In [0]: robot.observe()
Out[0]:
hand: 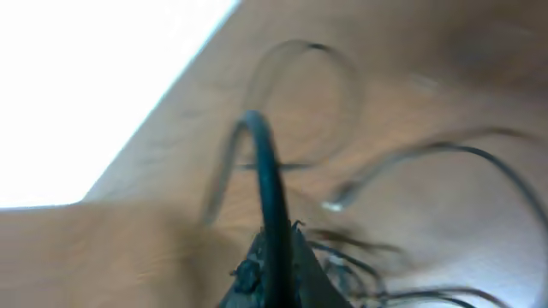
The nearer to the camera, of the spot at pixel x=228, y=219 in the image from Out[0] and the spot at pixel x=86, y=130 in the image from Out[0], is the spot at pixel x=228, y=219 in the image from Out[0].
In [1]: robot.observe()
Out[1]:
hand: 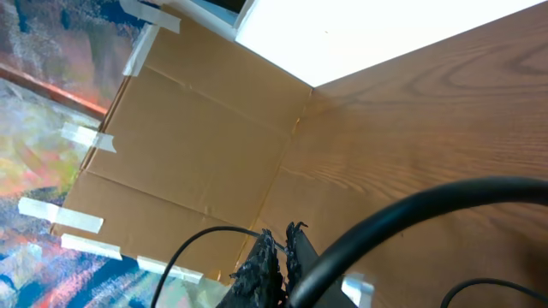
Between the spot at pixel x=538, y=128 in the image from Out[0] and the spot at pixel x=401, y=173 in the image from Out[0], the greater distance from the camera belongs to the spot at pixel x=401, y=173 in the image from Out[0].
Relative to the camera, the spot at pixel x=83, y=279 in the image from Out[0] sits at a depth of 0.838 meters.
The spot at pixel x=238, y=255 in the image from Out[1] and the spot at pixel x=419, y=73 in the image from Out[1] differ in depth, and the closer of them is the spot at pixel x=419, y=73 in the image from Out[1].
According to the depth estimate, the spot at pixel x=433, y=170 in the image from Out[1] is 0.452 meters from the camera.
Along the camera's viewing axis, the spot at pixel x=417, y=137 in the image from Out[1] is 0.513 meters out.
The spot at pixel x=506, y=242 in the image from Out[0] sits 0.213 meters from the camera.
